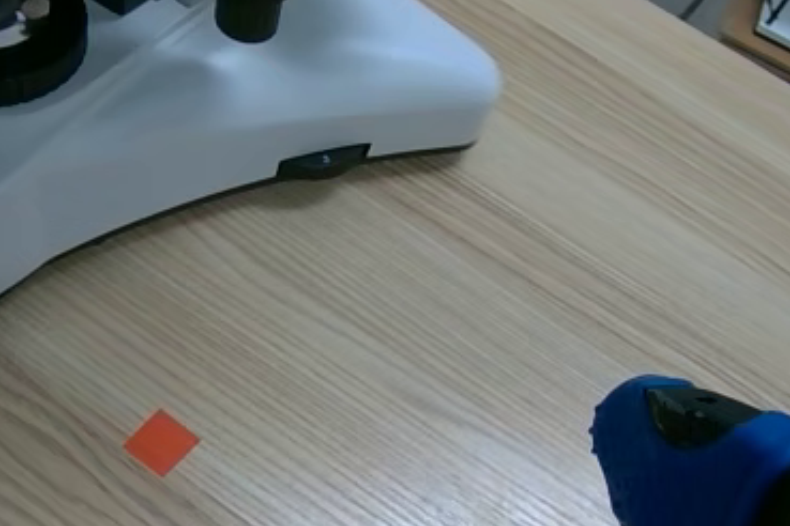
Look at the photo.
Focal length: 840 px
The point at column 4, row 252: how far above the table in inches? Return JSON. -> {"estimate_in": 1.4}
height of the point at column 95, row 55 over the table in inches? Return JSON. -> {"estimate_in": 2.9}
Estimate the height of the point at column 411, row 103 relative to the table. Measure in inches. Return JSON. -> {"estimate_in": 1.5}
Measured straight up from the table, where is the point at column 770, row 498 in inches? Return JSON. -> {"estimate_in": 8.2}
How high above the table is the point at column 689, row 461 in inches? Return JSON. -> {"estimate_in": 7.9}
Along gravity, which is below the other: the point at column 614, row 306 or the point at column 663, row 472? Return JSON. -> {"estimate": "point at column 614, row 306"}
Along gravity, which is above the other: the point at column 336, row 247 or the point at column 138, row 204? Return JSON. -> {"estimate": "point at column 138, row 204"}
